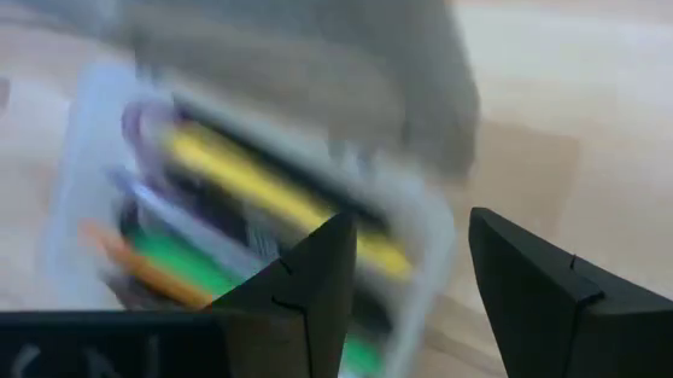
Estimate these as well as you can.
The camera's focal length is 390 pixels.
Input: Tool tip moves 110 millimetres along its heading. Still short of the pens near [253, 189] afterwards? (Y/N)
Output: N
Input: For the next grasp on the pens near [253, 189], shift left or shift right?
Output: left
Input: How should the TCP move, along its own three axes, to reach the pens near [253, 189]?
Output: 75 millimetres to the left, 23 millimetres down, 79 millimetres forward
